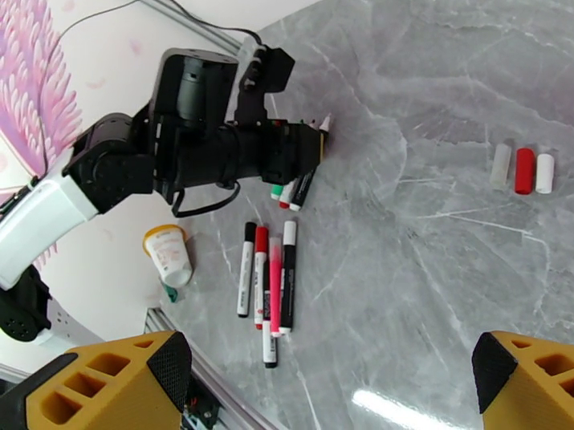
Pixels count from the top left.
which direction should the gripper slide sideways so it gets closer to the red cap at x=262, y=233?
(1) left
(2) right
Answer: (1) left
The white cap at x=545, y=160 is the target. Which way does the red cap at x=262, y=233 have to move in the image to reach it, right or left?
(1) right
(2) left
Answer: (1) right
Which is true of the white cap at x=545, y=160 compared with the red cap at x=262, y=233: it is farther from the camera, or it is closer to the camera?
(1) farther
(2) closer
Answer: (2) closer
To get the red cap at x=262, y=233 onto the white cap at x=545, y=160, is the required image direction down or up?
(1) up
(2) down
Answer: (1) up
